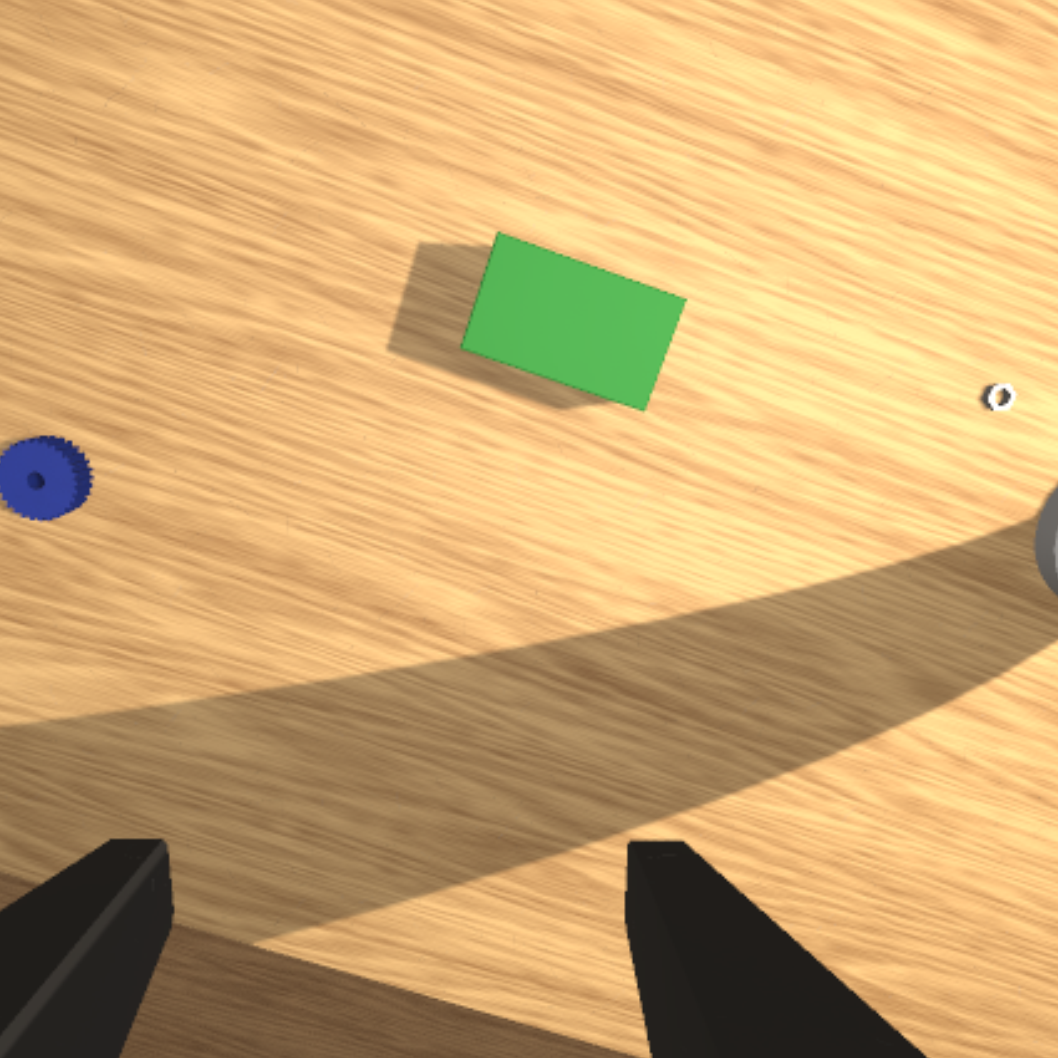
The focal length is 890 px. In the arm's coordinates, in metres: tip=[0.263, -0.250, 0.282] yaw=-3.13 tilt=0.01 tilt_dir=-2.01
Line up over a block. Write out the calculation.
Block: at (571, 322)
Where the gripper would land: (452, 472)
Error right in the image: about 0.053 m
Error up in the image: about 0.075 m
Image right, in the arm's axes = (cos(yaw), sin(yaw)) = (cos(-3.13), sin(-3.13)) = (-1.000, -0.012)
Image up, in the arm's axes = (-sin(yaw), cos(yaw)) = (0.012, -1.000)
Move = error right * image right + error up * image up = 0.053 * (-1.000, -0.012) + 0.075 * (0.012, -1.000) = (-0.052, -0.076) m
Target = tip + move = (0.263, -0.250) + (-0.052, -0.076) = (0.211, -0.326) m
Length of the move = sqrt((-0.052)^2 + (-0.076)^2) = 0.092 m
Already lined up (within 0.02 m)? 0.092 >= 0.02, so no
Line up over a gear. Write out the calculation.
Gear: at (43, 476)
Where the gripper would land: (452, 472)
Error right in the image: about -0.205 m
Error up in the image: about 0.001 m
Image right, in the arm's axes = (cos(yaw), sin(yaw)) = (cos(-3.13), sin(-3.13)) = (-1.000, -0.012)
Image up, in the arm's axes = (-sin(yaw), cos(yaw)) = (0.012, -1.000)
Move = error right * image right + error up * image up = -0.205 * (-1.000, -0.012) + 0.001 * (0.012, -1.000) = (0.205, 0.001) m
Target = tip + move = (0.263, -0.250) + (0.205, 0.001) = (0.468, -0.249) m
Length of the move = sqrt(0.205^2 + 0.001^2) = 0.205 m
Already lined up (within 0.02 m)? 0.205 >= 0.02, so no
